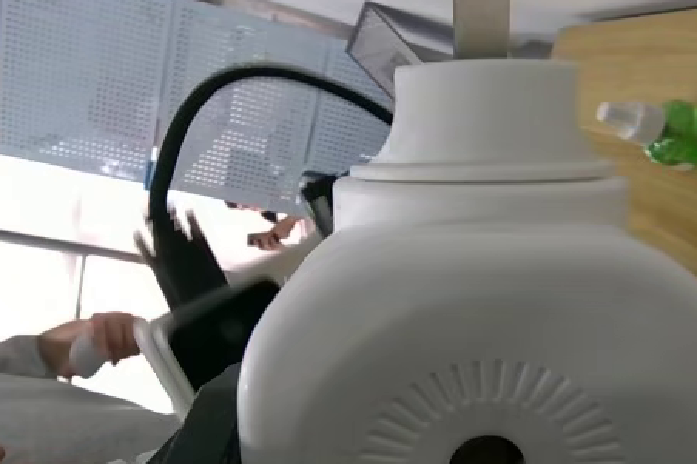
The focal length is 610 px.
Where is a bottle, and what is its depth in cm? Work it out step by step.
Location: (677, 133)
Edge pixels: (649, 156), (663, 104)
Span in pixels = sqrt((663 - 649)^2 + (156 - 104)^2) = 54 px
Actual span: about 3.7 cm
Distance from the camera = focal length * actual span / span in pixels = 610 * 3.7 / 54 = 41.8 cm
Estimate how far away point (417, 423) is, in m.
0.07
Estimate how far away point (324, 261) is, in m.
0.07
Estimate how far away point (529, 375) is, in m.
0.06
